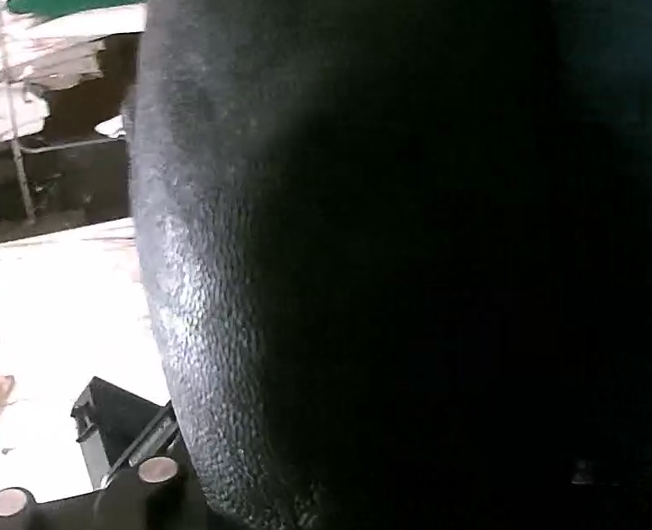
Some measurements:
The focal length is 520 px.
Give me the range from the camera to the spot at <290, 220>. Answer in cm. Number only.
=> 6.8
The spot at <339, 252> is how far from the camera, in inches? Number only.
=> 2.7
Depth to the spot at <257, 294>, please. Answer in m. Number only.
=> 0.070
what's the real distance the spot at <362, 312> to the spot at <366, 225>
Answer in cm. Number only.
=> 1.1
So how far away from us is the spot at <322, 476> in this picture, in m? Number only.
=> 0.070
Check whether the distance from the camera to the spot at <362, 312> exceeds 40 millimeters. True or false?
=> True
